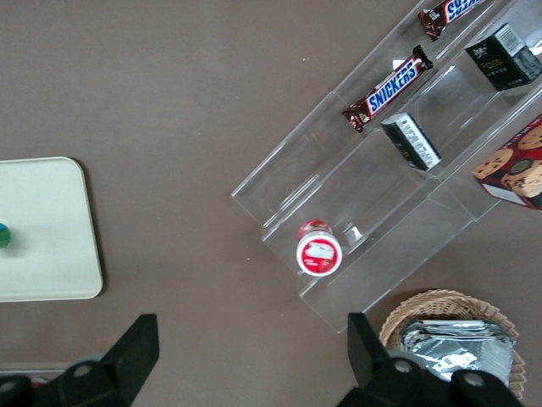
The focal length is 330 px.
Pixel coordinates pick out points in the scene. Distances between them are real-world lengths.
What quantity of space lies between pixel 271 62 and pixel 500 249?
1.635ft

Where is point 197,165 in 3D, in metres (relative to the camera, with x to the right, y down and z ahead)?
(-0.132, -0.065, 0.559)

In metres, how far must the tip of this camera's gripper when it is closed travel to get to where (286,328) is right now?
0.489

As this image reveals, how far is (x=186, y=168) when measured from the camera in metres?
0.561

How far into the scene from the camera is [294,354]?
618 mm

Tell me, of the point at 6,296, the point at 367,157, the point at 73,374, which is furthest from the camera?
the point at 6,296

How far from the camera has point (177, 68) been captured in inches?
20.83

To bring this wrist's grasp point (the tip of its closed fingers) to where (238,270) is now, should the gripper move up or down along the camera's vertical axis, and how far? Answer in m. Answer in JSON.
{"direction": "down", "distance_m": 0.068}

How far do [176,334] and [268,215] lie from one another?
0.975ft

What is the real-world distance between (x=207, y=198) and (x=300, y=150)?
0.179 metres

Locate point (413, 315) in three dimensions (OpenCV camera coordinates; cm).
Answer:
(23.3, 18.8, 54.6)

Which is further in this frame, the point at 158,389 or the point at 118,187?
the point at 158,389

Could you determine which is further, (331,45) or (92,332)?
(92,332)

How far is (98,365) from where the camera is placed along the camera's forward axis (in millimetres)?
99

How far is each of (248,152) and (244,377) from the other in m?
0.436

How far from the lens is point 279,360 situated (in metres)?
0.623

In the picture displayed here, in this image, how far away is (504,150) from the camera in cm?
36.7

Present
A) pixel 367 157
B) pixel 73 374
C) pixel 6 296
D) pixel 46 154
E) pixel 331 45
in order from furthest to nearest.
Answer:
pixel 6 296 > pixel 46 154 > pixel 331 45 > pixel 367 157 > pixel 73 374

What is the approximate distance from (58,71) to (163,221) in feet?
0.998

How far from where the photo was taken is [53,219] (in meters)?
0.591

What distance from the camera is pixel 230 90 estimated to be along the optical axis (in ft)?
1.742

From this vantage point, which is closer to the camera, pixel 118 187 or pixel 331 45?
pixel 331 45

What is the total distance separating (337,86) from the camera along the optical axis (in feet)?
1.705

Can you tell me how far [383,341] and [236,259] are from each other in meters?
0.284

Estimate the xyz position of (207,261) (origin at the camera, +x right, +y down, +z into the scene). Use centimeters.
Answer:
(-12.2, 10.4, 59.2)

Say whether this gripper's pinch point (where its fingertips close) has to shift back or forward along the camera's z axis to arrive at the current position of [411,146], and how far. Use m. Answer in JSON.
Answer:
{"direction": "forward", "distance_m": 0.241}

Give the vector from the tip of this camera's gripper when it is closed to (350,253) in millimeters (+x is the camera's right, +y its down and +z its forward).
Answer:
(107, 10, 267)
